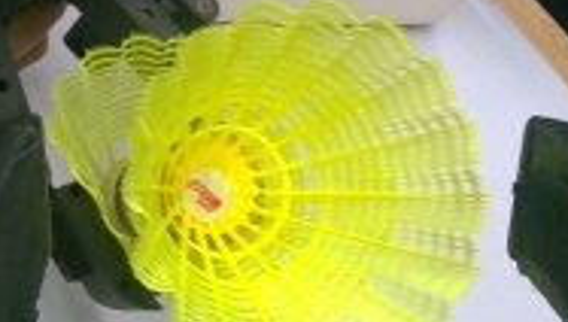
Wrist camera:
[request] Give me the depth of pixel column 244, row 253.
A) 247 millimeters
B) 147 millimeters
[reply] B
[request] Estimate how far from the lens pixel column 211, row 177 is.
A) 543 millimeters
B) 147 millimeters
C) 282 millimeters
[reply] B
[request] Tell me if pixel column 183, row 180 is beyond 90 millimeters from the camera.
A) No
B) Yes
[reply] B
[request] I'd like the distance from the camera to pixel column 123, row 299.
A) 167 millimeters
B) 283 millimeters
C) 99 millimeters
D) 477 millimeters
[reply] A
